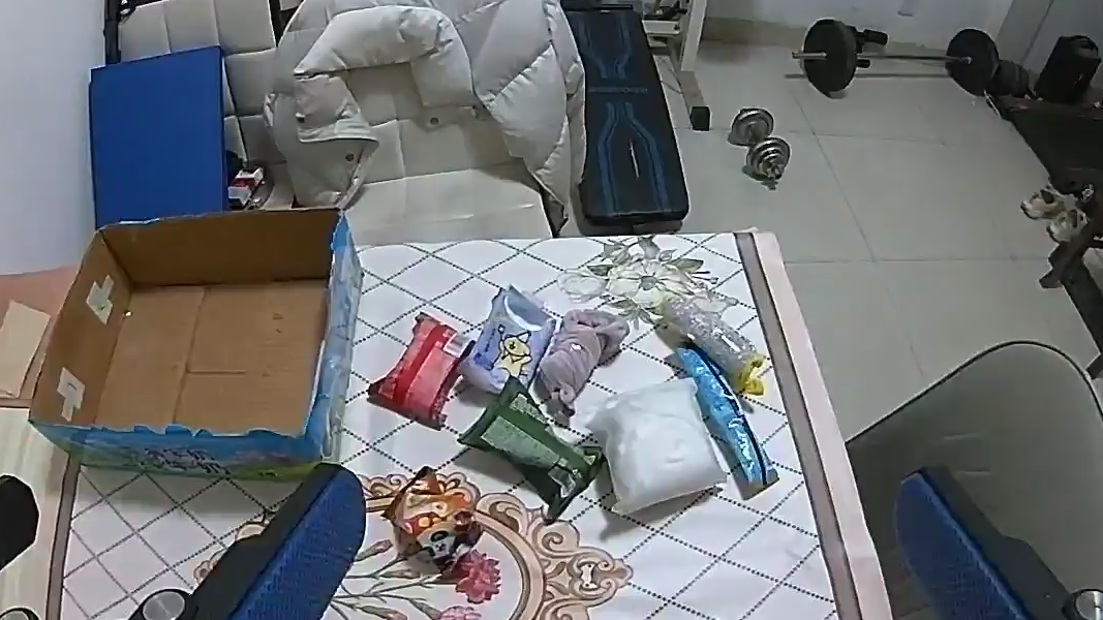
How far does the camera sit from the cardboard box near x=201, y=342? Relative to the camera, the cardboard box near x=201, y=342 sits at a depth of 0.589 metres.
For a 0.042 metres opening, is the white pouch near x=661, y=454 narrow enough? no
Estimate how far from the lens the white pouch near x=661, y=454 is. From the lens, the white pouch near x=661, y=454 is about 0.531 metres away.
